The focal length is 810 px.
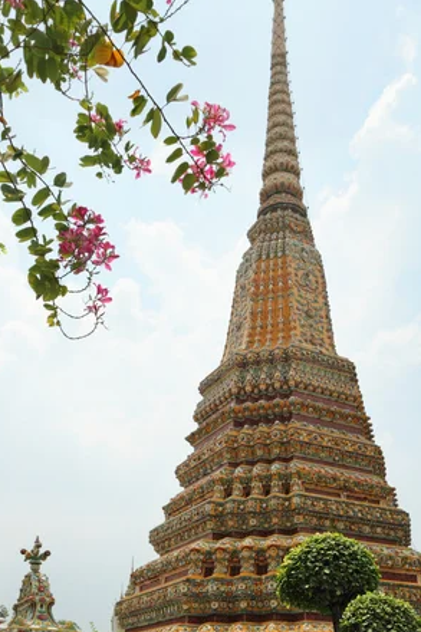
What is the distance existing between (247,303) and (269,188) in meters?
4.83

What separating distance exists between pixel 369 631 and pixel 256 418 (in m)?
14.5

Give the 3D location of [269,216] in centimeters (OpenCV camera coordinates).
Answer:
(187, -316, 2565)

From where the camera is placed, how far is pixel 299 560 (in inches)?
254

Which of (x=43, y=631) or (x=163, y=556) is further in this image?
(x=163, y=556)

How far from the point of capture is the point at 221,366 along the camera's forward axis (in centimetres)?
2220

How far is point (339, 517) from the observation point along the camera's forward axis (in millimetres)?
17600

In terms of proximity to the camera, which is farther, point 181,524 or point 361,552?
point 181,524

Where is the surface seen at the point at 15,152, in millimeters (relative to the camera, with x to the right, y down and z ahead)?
(-1014, -846, 4207)

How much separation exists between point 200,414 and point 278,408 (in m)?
3.17

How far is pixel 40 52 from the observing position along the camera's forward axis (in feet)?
12.1

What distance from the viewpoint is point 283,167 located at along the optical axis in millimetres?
26545

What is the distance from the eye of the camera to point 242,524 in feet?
57.9

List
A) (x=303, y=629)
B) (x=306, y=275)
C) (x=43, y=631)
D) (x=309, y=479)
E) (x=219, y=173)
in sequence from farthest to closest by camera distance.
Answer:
(x=306, y=275)
(x=309, y=479)
(x=303, y=629)
(x=43, y=631)
(x=219, y=173)

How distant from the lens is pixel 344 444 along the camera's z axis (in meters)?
19.6

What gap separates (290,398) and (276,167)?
31.3 feet

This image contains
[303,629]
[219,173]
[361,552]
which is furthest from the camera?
[303,629]

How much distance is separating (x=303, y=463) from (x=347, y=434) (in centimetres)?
225

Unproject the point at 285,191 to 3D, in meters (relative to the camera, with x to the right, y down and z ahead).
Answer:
(2.42, -4.02, 26.21)

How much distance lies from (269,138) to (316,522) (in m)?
14.6

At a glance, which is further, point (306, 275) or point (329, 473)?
point (306, 275)

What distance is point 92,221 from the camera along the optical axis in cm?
469

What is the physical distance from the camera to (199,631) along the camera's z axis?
15.9 metres
